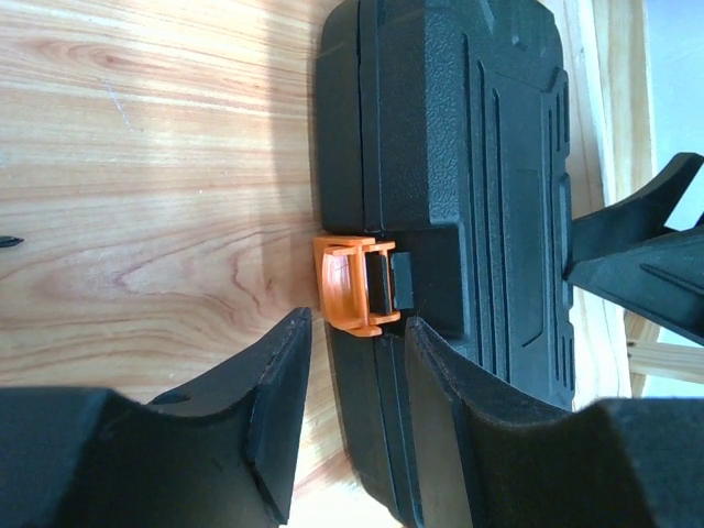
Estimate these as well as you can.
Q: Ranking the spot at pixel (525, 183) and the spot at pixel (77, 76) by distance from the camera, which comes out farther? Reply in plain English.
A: Comparing the spot at pixel (525, 183) with the spot at pixel (77, 76), the object at greater depth is the spot at pixel (525, 183).
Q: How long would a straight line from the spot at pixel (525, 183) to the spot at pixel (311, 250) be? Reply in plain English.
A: Between the spot at pixel (525, 183) and the spot at pixel (311, 250), the distance is 102 mm.
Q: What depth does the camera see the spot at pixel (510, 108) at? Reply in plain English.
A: The spot at pixel (510, 108) sits 183 mm from the camera.
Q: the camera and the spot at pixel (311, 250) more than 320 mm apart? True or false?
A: False.
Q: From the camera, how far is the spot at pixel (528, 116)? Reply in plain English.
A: The spot at pixel (528, 116) is at a depth of 196 mm.
